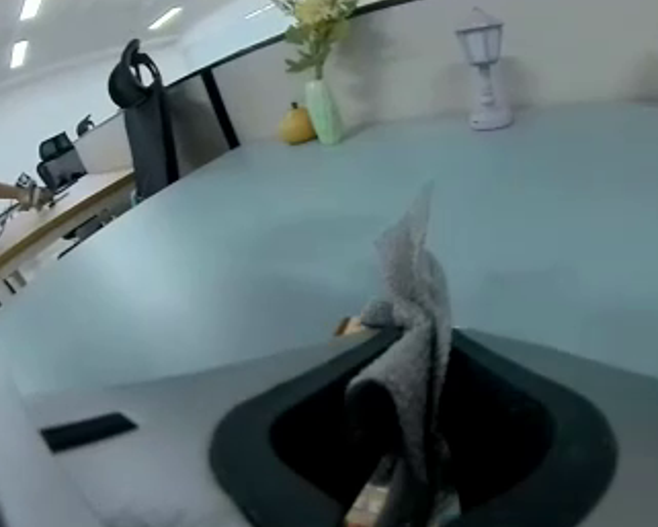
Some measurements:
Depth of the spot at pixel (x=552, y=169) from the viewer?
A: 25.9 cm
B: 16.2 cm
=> A
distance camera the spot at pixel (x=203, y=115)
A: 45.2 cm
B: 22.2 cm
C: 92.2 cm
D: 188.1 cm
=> C
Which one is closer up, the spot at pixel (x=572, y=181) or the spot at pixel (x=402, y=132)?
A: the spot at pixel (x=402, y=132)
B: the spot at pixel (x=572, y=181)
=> B
